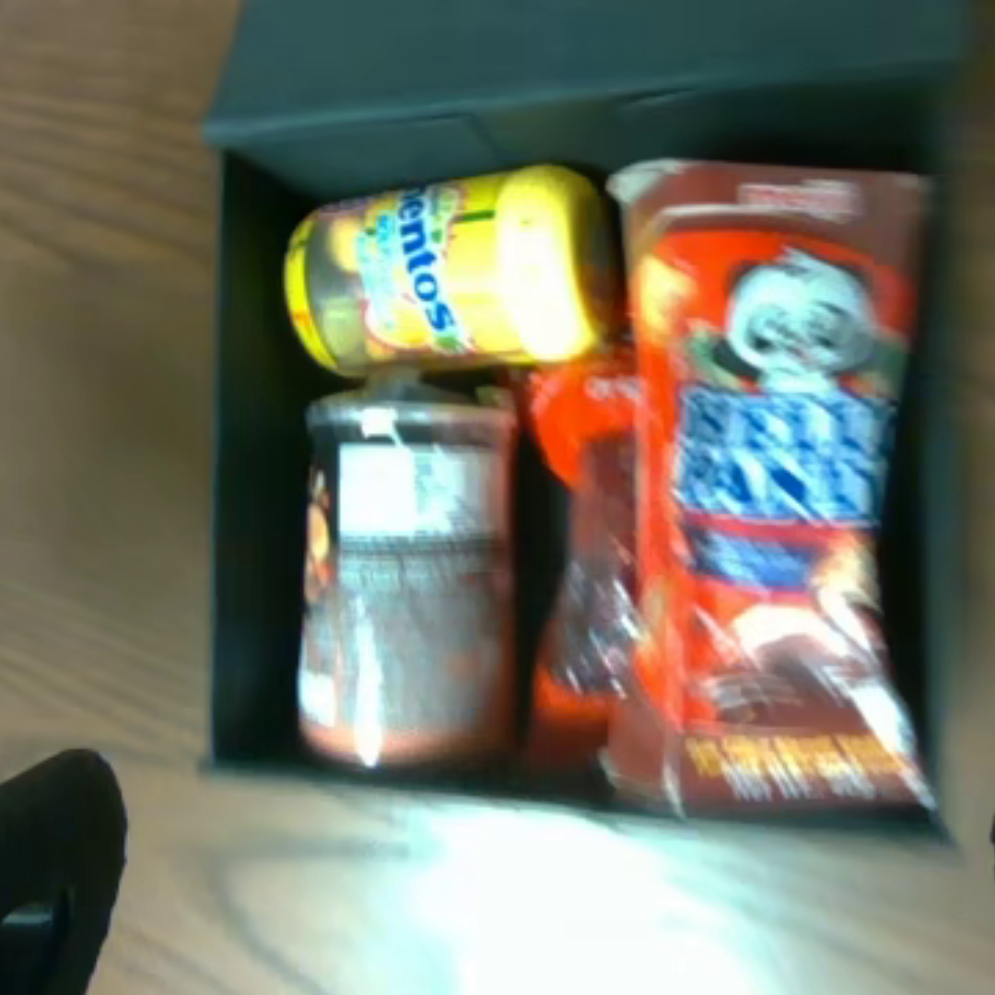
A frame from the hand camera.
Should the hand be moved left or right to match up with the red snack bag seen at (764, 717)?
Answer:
Right.
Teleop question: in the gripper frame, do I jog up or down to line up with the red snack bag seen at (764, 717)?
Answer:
Down.
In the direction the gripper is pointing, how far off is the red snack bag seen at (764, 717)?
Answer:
Approximately 8.6 cm.
